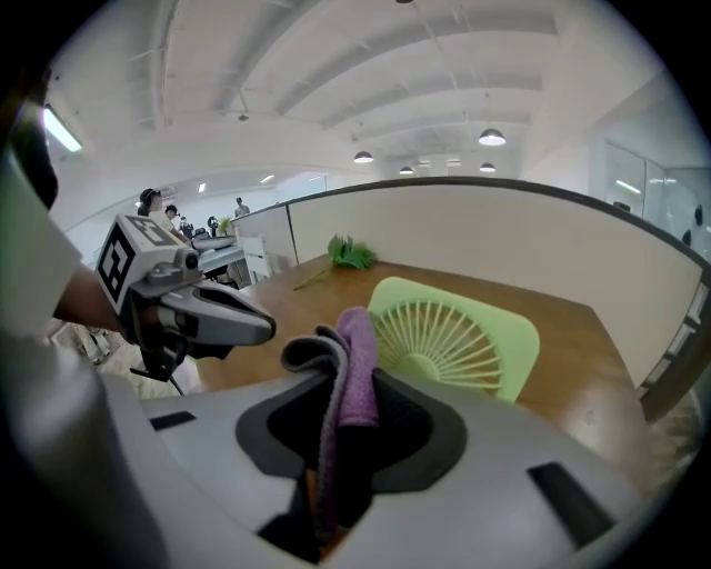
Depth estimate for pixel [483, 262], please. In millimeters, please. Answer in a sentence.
The distance from the camera to pixel [483, 262] is 398 millimeters.
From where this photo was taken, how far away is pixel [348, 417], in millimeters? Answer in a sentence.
The camera is separated from pixel [348, 417] by 76 millimeters.
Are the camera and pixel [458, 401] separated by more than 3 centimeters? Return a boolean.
true
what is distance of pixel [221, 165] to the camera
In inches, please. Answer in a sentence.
In this image, the depth of pixel [221, 165] is roughly 104.4 inches.
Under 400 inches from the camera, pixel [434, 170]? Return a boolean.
true
